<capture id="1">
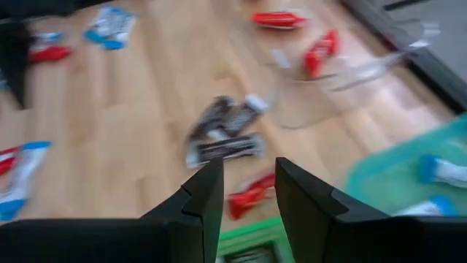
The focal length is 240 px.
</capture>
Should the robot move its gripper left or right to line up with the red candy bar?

Right

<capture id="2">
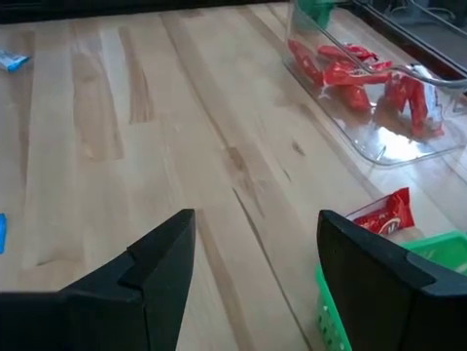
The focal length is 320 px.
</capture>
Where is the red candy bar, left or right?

Right

